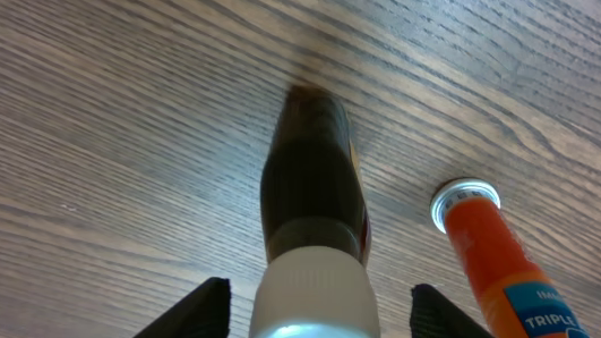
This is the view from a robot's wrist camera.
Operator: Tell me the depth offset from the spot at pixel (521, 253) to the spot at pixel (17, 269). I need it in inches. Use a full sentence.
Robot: The spot at pixel (17, 269) is more remote from the camera than the spot at pixel (521, 253) by 3.6 inches.
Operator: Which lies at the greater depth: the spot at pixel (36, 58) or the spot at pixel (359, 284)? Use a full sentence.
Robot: In this photo, of the spot at pixel (36, 58) and the spot at pixel (359, 284), the more distant one is the spot at pixel (36, 58).
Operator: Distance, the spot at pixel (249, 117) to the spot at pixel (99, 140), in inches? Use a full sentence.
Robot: A string stretched from the spot at pixel (249, 117) to the spot at pixel (99, 140) would measure 3.0 inches.
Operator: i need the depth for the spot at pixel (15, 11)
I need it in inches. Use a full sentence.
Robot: The estimated depth of the spot at pixel (15, 11) from the camera is 6.1 inches.
